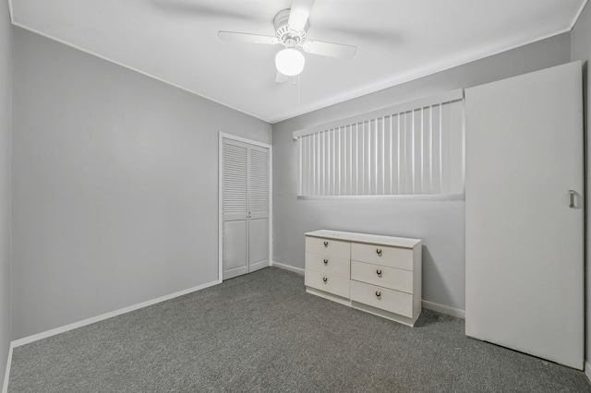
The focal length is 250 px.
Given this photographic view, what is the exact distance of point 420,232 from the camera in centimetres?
266

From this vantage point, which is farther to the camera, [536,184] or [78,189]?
[78,189]

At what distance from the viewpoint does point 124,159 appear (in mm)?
2480

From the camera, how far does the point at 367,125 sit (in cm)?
305

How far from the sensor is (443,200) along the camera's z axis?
251 centimetres

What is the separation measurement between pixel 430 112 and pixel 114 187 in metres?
3.29

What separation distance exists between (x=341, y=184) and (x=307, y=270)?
121 centimetres

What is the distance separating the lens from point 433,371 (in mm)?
1658

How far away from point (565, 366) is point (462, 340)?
59 centimetres

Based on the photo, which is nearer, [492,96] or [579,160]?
[579,160]

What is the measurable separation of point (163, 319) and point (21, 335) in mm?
984

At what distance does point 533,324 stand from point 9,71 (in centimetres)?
426

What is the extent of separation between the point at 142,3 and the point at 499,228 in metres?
3.08

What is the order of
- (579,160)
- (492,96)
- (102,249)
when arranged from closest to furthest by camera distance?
(579,160), (492,96), (102,249)

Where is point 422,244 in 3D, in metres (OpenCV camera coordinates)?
(1.36, 0.52, 2.64)

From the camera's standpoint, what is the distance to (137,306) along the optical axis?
101 inches

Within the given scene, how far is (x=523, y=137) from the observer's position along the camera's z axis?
1820mm

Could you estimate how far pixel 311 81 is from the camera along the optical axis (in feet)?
9.34

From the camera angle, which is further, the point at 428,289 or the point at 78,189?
the point at 428,289

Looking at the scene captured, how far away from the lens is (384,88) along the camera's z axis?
9.64 feet

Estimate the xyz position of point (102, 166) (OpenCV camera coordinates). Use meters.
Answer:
(-1.84, -0.28, 2.33)

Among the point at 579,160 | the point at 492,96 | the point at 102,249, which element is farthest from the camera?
the point at 102,249

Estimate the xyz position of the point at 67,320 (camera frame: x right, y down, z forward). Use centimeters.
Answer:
(-198, 108, 214)
